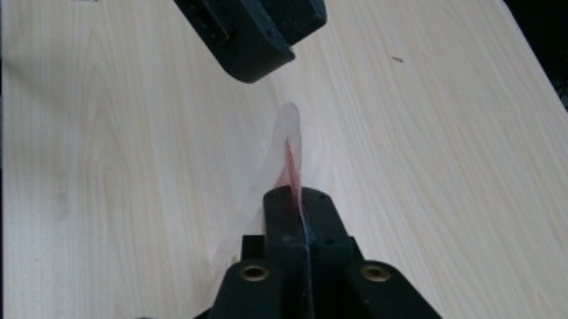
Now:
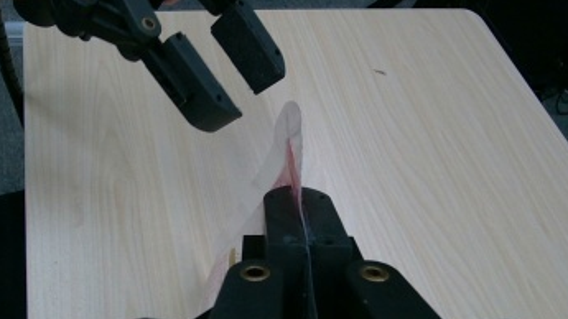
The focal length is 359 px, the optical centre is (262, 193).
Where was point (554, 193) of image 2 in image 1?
out of view
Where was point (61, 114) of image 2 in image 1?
[45, 89]
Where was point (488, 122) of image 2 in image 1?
[507, 121]
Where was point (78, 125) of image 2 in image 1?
[64, 103]
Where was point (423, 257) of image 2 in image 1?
[433, 265]
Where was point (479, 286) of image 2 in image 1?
[489, 298]
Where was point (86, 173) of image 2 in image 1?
[72, 159]
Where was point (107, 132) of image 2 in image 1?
[97, 112]
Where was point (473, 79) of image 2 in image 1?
[494, 73]
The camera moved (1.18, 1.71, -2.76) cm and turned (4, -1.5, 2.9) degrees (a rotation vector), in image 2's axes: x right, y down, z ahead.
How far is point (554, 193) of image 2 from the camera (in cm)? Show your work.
Same point in image 1: out of view, so can't triangulate
Depth by eye: about 40.0 cm
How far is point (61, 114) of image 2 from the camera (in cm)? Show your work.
Same point in image 1: (45, 89)
Lens distortion: small
Corrected for the turn = (45, 89) rotated by (-4, 1.5, -2.9) degrees = (57, 127)
Parallax in y = 127 - 114 = 13 px
Pixels from centre = 127 - 193 = -66 px
Depth = (focal length * move down - pixels from centre * move ahead) / parallax = (359 * 1.71 - (-66) * (-2.76)) / 13 = (613.89 - 182.16) / 13 = 431.73 / 13 = 33.2 cm
